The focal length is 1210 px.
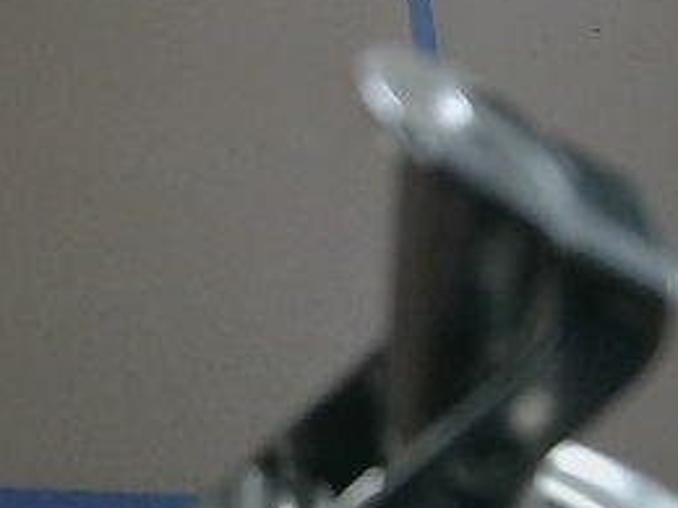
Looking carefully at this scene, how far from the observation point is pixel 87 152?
1.403ft

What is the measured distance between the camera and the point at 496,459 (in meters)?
0.17

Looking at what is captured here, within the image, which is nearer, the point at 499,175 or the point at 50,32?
the point at 499,175

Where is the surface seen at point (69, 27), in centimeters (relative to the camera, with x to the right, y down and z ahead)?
(-11.1, -9.4, 49.3)

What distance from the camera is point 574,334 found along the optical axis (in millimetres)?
157

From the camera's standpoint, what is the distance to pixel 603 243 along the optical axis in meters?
0.15

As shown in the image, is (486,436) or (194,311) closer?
(486,436)

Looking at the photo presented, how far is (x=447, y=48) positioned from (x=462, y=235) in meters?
0.36

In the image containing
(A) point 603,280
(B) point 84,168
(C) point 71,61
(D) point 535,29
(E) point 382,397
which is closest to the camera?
(A) point 603,280

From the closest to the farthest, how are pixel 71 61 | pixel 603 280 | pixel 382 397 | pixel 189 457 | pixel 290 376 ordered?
pixel 603 280 → pixel 382 397 → pixel 189 457 → pixel 290 376 → pixel 71 61

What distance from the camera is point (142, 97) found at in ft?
1.50

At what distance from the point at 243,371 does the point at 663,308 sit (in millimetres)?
206

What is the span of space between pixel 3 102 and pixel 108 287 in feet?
0.38

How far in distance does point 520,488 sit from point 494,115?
51 mm

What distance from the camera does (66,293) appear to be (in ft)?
1.21

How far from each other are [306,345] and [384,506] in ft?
0.62

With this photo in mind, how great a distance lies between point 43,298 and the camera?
0.37 metres

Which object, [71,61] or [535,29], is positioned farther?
[535,29]

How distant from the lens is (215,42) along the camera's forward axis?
1.617 feet

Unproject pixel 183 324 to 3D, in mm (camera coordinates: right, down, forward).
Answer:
(-47, 21, 362)

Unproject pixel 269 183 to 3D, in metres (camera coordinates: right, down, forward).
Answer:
(-0.024, -0.025, 0.421)

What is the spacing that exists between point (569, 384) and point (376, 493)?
32 millimetres

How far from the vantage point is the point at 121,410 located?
0.33m
